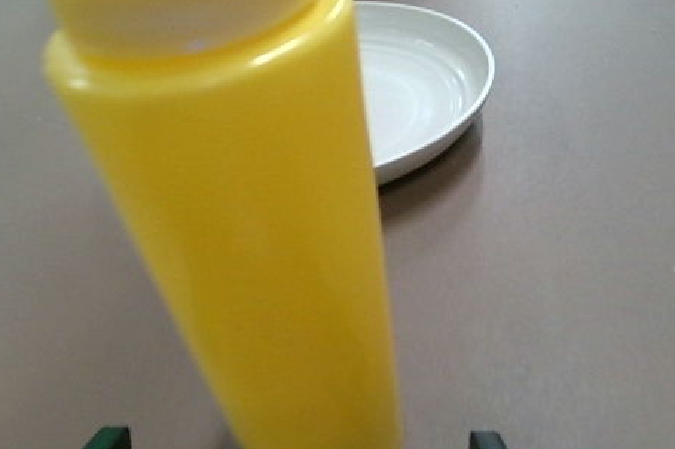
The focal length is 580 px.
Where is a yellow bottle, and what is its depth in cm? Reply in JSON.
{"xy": [202, 67], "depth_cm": 7.3}
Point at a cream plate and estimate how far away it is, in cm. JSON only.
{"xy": [427, 67], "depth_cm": 33.4}
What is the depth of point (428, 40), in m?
0.35
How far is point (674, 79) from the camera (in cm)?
31.4
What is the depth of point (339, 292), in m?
0.11
